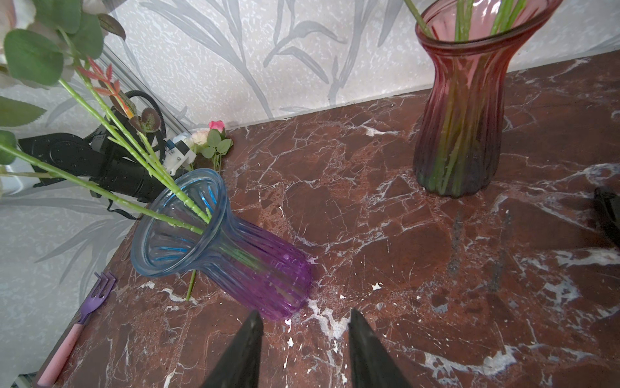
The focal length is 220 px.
Does a leftward nudge carry the stem @ (192, 228) toward the centre or away from the centre of the image?
away from the centre
In photo terms, if a rope tied to the stem @ (192, 228) is pulled rightwards, does the stem @ (192, 228) move away from the centre or toward the centre?
toward the centre
